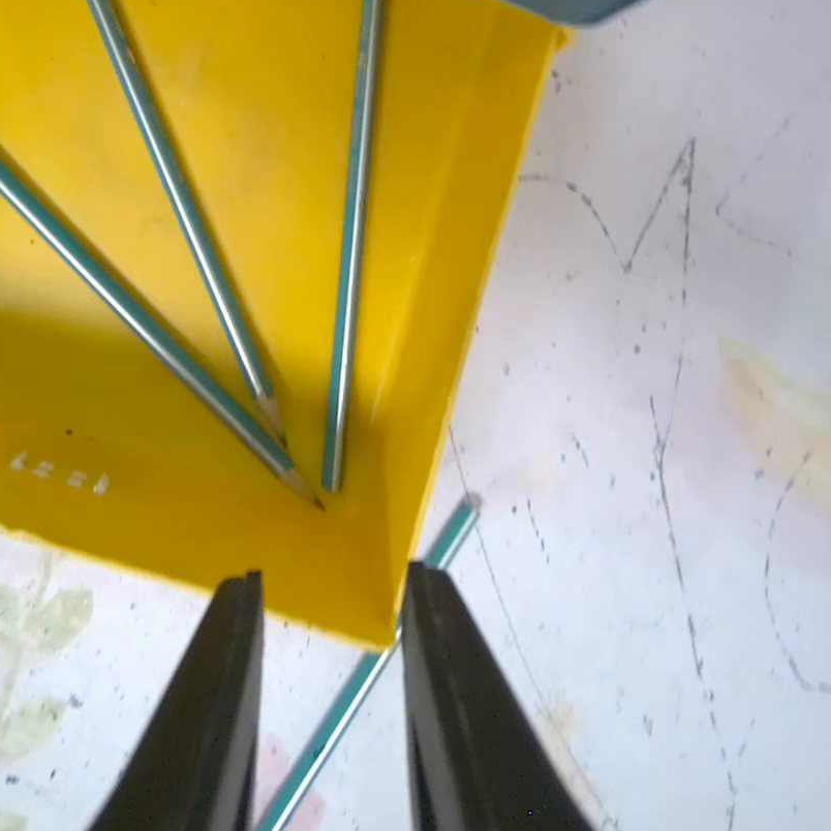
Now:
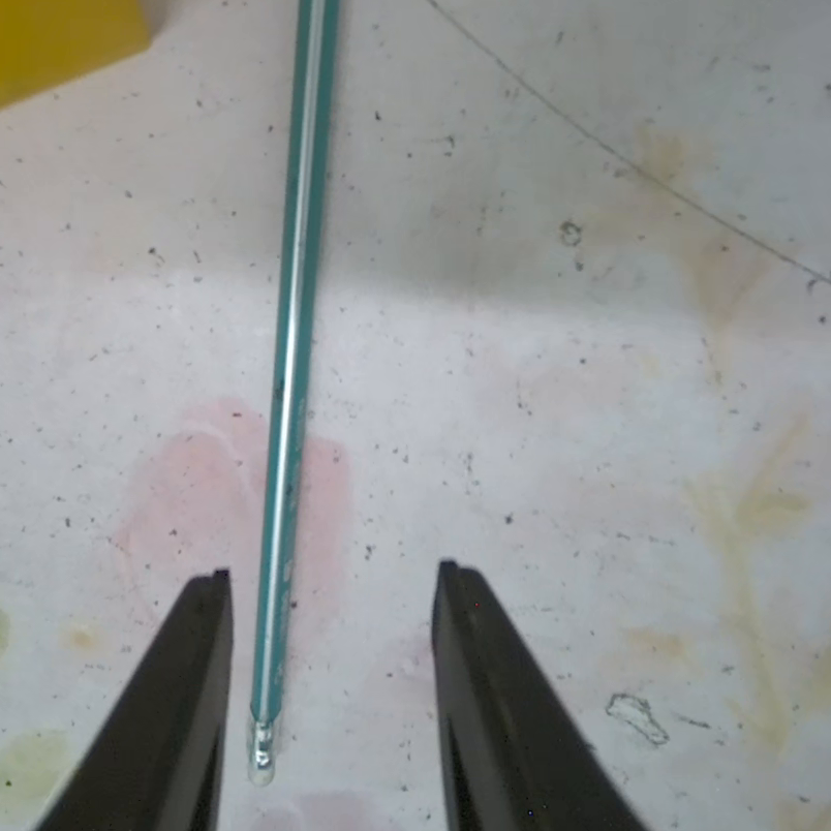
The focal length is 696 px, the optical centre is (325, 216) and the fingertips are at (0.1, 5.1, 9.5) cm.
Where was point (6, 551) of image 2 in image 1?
[62, 775]
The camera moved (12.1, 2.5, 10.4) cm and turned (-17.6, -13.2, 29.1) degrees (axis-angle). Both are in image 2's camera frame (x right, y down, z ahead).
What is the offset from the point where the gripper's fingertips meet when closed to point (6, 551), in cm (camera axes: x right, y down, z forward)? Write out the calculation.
In image 1: (62, 775)
Lens distortion: small
Without the rotation = (62, 775) rotated by (17.6, 13.2, -29.1) degrees = (454, 494)
Parallax in x = 454 - 6 = 448 px
Pixels from centre = 454 - 325 = 129 px
Depth = (focal length * move right - pixels from centre * move ahead) / parallax = (696 * 12.1 - 129 * 10.4) / 448 = (8421.6 - 1341.6) / 448 = 7080 / 448 = 15.8 cm
Right of the camera ~ -7.3 cm
Down from the camera ~ 7.1 cm
Offset = (right, down, depth) - fingertips = (-7.3, 7.1, 15.8) - (0.1, 5.1, 9.5) = (-7.4, 2.0, 6.3) cm
Would the fingertips close on that exact spot? no
